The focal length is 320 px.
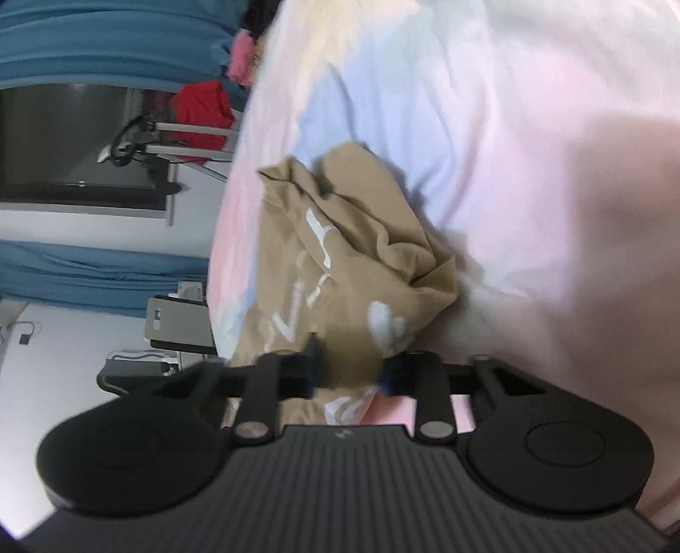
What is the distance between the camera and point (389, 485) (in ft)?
0.14

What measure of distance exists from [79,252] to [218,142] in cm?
126.6

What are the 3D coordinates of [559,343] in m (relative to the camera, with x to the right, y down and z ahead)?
(0.077, 0.029, 0.091)

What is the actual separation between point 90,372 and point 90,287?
1.859ft

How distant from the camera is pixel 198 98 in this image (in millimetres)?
1065

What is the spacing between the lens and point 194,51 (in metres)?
1.10

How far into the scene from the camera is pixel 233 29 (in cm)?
112.7

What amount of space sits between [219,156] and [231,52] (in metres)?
0.58

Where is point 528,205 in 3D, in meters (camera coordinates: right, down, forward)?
(0.070, -0.023, 0.106)

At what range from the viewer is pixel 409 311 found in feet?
0.34

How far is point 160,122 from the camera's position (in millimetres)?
1039

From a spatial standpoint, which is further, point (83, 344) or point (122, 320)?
point (122, 320)

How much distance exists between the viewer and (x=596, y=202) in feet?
0.27

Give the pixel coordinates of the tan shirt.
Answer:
(353, 264)

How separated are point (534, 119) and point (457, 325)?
9.3 cm

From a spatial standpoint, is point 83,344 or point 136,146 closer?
point 136,146

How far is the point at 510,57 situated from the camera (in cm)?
10.3

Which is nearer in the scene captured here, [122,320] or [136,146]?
[136,146]
